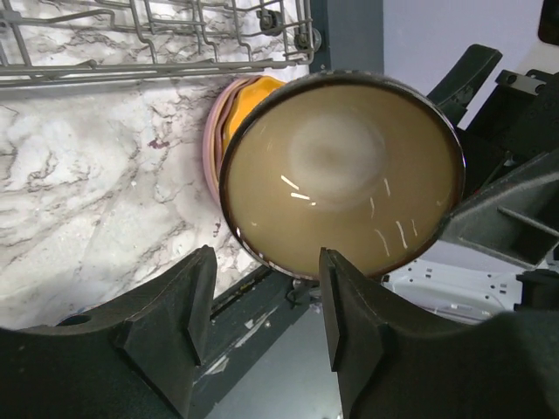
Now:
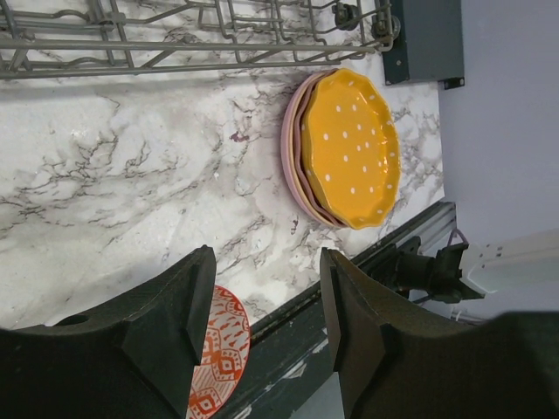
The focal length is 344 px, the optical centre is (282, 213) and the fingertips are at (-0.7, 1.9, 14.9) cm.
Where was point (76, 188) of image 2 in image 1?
out of view
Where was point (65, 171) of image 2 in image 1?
out of view
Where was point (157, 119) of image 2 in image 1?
[65, 127]
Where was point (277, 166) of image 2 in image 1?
[199, 171]
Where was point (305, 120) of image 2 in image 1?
[226, 129]
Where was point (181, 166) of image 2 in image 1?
[94, 176]
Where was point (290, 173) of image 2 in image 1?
[211, 178]
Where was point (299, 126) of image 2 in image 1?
[220, 134]
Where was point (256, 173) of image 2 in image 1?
[177, 179]
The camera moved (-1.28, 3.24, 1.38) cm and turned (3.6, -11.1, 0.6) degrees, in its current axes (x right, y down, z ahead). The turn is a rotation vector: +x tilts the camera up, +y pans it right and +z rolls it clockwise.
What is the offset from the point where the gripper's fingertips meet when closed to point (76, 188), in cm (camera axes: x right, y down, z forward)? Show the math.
Match in image 1: out of view, so can't triangulate
Depth ~ 25.7 cm
Right of the camera ~ -15.6 cm
Down from the camera ~ -1.9 cm
From the fingertips = (right, down, depth) - fingertips = (-15.6, -1.9, 25.7) - (-0.7, 1.9, 14.9) = (-14.9, -3.8, 10.8) cm
Between the fingers? no
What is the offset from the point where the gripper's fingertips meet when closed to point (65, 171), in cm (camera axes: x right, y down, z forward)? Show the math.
Match in image 1: out of view, so can't triangulate
Depth ~ 25.1 cm
Right of the camera ~ -16.0 cm
Down from the camera ~ -3.1 cm
From the fingertips = (right, down, depth) - fingertips = (-16.0, -3.1, 25.1) - (-0.7, 1.9, 14.9) = (-15.3, -5.0, 10.2) cm
Between the fingers? no
